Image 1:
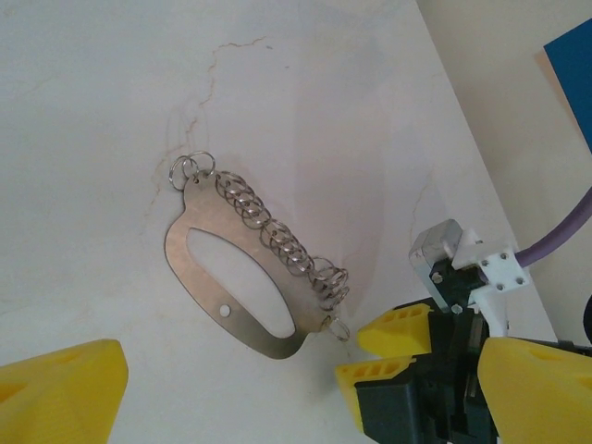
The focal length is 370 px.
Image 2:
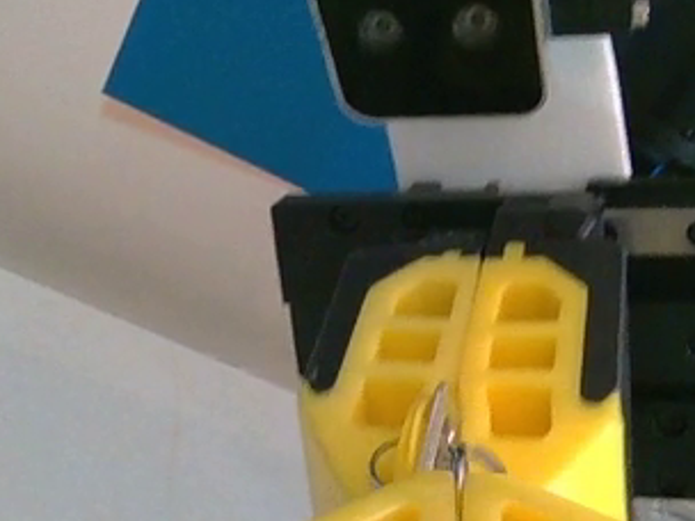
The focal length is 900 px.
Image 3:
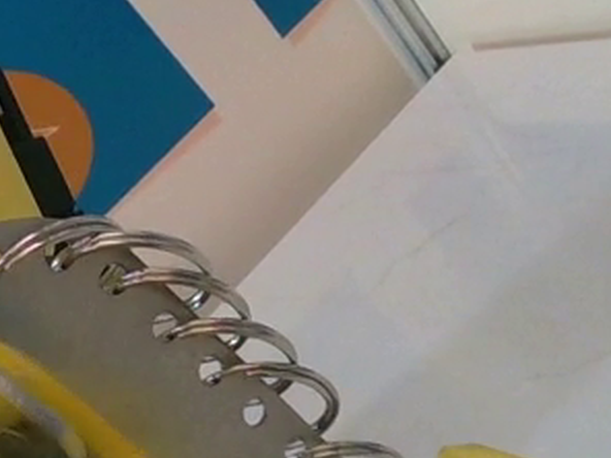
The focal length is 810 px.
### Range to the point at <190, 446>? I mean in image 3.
Around 100mm.

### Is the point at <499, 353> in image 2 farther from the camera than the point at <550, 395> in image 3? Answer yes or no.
No.

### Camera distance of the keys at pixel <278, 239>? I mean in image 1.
Around 275mm.

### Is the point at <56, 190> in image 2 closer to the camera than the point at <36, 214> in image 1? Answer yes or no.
No.

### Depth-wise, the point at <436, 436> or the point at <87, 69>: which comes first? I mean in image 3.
The point at <436, 436>.

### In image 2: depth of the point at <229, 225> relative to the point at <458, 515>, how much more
Around 636mm.

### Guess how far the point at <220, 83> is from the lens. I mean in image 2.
Around 663mm.

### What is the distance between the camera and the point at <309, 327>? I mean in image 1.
Around 269mm.

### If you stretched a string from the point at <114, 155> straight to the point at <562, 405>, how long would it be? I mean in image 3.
Around 496mm.

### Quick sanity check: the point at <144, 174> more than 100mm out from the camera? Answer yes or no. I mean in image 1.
Yes.

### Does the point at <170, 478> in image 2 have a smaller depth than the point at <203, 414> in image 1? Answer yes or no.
No.

